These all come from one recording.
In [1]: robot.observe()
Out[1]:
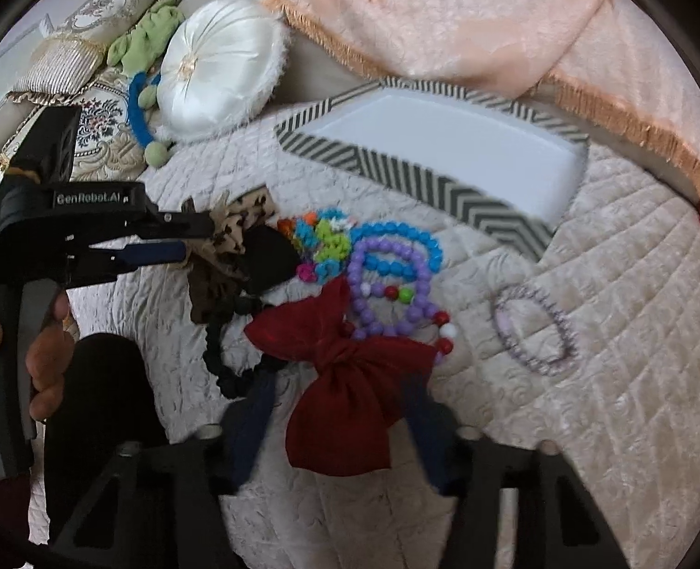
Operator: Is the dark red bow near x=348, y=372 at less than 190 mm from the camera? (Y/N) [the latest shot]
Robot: Y
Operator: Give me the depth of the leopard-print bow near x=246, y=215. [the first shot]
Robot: 173 mm
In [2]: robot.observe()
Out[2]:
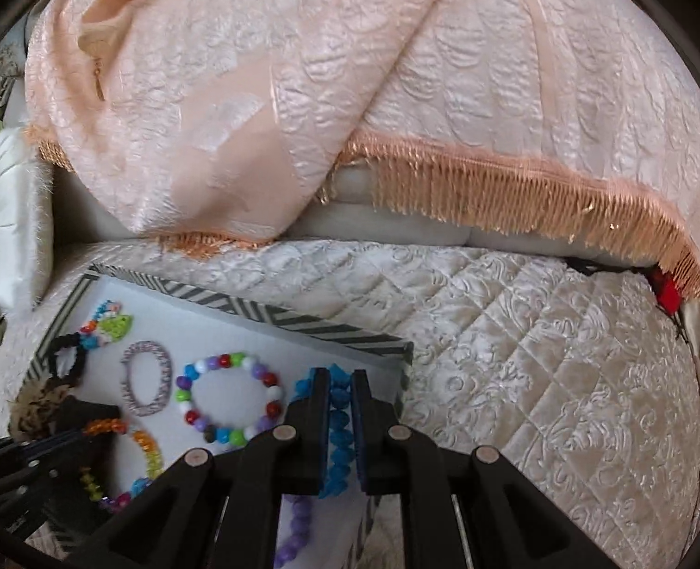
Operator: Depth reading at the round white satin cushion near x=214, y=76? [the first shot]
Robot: 383 mm
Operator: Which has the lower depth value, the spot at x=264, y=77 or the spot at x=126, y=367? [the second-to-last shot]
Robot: the spot at x=126, y=367
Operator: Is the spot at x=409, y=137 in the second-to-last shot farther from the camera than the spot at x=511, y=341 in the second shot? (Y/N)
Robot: Y
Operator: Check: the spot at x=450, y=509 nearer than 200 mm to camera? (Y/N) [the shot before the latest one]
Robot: Y
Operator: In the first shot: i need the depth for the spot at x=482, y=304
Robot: 163 mm
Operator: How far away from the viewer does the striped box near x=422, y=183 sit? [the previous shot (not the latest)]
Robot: 208 mm
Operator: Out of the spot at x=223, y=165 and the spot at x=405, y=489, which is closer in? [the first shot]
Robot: the spot at x=405, y=489
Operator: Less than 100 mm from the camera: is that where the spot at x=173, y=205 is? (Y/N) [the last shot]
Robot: N
